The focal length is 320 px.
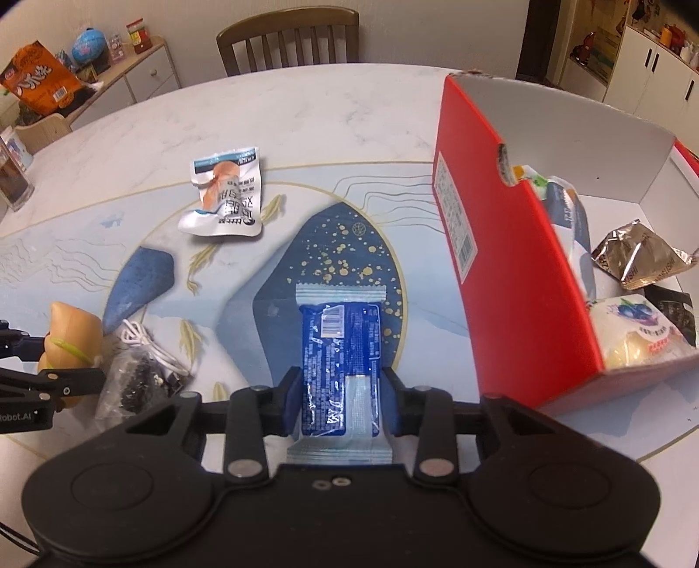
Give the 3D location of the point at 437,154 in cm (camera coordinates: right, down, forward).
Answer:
(7.2, -10.6, 21.8)

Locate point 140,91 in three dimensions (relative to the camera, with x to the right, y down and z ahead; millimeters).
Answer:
(-596, -612, 681)

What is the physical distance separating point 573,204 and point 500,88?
94 millimetres

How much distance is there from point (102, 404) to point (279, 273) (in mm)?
146

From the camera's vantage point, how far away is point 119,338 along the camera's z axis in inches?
7.92

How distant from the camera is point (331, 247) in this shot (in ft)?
0.749

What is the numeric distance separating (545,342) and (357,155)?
9.53 inches

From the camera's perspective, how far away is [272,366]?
0.188 metres

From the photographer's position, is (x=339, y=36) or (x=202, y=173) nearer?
(x=202, y=173)

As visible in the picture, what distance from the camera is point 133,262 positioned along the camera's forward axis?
237 millimetres

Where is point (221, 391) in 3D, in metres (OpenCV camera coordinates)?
(-0.072, 0.057, 0.181)

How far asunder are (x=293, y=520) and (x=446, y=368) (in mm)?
153

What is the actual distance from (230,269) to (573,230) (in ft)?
0.780

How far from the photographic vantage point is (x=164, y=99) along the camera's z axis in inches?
16.45

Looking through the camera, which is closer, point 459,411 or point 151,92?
point 459,411

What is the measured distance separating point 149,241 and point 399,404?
0.256 metres

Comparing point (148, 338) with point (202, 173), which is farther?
point (202, 173)

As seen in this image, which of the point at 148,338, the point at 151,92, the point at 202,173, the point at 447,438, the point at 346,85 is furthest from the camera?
the point at 151,92

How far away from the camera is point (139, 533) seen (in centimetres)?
3.3

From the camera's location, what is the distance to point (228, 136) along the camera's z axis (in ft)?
1.049

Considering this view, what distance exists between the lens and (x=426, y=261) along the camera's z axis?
0.218 metres

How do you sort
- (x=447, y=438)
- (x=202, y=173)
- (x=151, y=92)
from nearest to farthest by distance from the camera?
(x=447, y=438) < (x=202, y=173) < (x=151, y=92)

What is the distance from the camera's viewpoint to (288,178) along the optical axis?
27.1 centimetres
